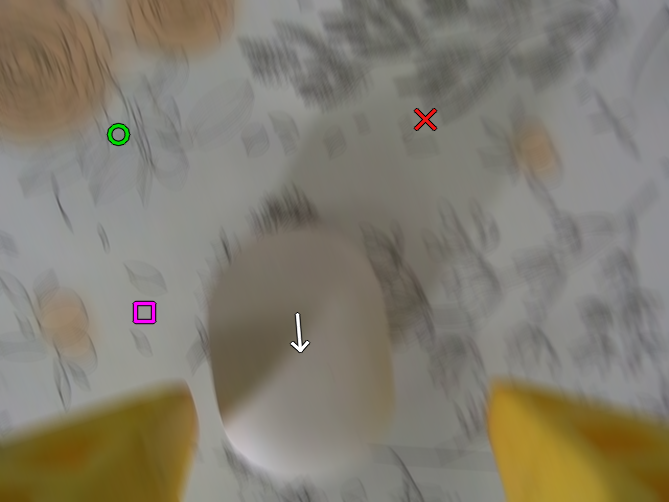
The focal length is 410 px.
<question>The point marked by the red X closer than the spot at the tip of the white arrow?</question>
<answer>no</answer>
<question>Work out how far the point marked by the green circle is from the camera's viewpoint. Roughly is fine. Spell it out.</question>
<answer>one hundred six millimetres</answer>
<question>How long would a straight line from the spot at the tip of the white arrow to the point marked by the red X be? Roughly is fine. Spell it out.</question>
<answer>seventy-one millimetres</answer>
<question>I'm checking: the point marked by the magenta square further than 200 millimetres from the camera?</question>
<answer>no</answer>
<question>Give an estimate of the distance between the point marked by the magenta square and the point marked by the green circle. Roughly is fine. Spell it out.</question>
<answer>forty-eight millimetres</answer>
